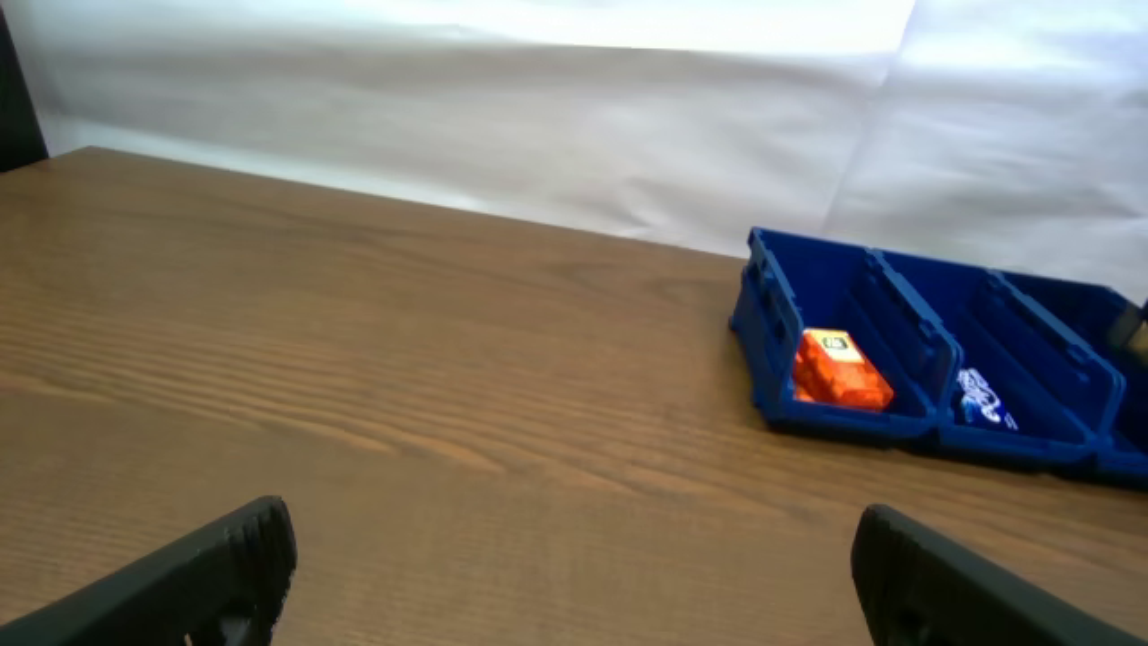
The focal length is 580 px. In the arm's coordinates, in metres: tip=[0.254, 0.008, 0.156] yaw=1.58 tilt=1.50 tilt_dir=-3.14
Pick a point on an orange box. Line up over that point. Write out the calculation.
Orange box: at (838, 377)
Spot straight below the gripper: below the picture
Gap right in the picture ~ 0.179 m
Gap up in the picture ~ 0.247 m
Picture right, in the arm's axes = (cos(yaw), sin(yaw)) = (cos(1.58), sin(1.58)) = (-0.009, 1.000)
Picture up, in the arm's axes = (-sin(yaw), cos(yaw)) = (-1.000, -0.009)
Move = gap right * picture right + gap up * picture up = 0.179 * (-0.009, 1.000) + 0.247 * (-1.000, -0.009) = (-0.249, 0.177) m
Target = tip + move = (0.254, 0.008) + (-0.249, 0.177) = (0.005, 0.185) m
Distance to move = sqrt((-0.249)**2 + 0.177**2) = 0.305 m
Lined up to begin with (within 0.02 m)? 0.305 >= 0.02, so no
